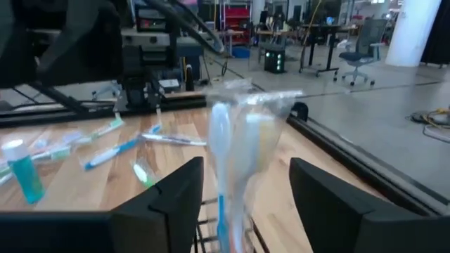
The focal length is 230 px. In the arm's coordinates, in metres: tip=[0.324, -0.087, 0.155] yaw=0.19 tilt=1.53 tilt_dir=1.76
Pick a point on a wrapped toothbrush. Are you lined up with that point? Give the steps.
Wrapped toothbrush: pixel (226, 147)
Where the gripper would land if lowered vertically: (246, 166)
Gap right in the image: about -0.010 m
Gap up in the image: about 0.012 m
Image right, in the arm's axes = (cos(yaw), sin(yaw)) = (cos(0.19), sin(0.19)) = (0.982, 0.189)
Image up, in the arm's axes = (-sin(yaw), cos(yaw)) = (-0.189, 0.982)
Move = gap right * image right + gap up * image up = -0.010 * (0.982, 0.189) + 0.012 * (-0.189, 0.982) = (-0.012, 0.010) m
New position = tip + move = (0.324, -0.087) + (-0.012, 0.010) = (0.312, -0.077) m
Distance to move = sqrt((-0.012)^2 + 0.010^2) = 0.016 m
Lined up (within 0.02 m)? 0.016 < 0.02, so yes
